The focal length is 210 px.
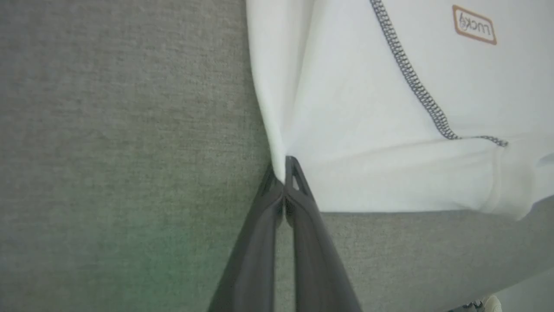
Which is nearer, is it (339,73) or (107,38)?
(107,38)

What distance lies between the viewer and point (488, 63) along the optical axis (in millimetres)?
161

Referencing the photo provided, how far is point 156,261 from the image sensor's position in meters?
0.096

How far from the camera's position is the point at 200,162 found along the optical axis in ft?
0.324

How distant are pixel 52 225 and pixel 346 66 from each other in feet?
0.532

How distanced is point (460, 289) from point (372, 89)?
199 mm

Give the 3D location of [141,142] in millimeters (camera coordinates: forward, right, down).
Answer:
(92, -58, -3)

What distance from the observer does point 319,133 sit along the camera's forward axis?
12.0 cm

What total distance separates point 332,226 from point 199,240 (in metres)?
0.077

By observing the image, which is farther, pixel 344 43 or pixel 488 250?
pixel 488 250

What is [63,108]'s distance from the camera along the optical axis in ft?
0.271

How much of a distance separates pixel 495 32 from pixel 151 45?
0.248 metres

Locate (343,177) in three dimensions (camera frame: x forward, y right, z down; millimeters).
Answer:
(126, 40, 17)

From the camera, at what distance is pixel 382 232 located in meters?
0.142

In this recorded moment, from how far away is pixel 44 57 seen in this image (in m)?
0.079

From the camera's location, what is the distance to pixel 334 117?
123 millimetres

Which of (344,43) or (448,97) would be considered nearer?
(344,43)

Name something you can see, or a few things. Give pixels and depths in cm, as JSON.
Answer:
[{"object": "cloth", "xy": [389, 108], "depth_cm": 13.6}]
